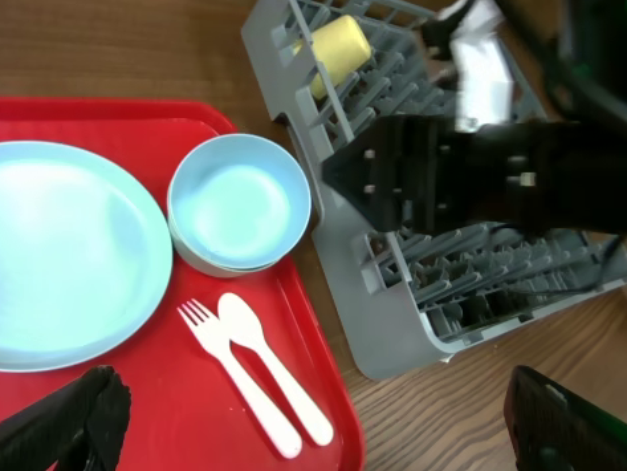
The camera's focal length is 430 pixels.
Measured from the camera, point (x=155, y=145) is 42.9 centimeters away.
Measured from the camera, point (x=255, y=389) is 36.3 centimeters away.
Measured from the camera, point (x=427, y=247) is 49.4 centimeters away.
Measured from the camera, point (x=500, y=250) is 61.6 centimeters away.
